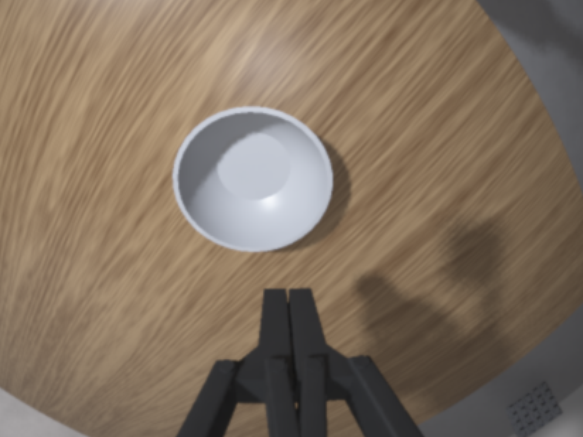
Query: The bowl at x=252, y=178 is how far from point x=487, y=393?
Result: I get 257.5 centimetres.
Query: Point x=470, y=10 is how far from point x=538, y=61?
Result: I get 98.4 centimetres.
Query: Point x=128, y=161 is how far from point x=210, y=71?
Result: I get 8.7 centimetres.
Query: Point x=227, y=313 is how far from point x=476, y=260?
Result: I get 23.7 centimetres.
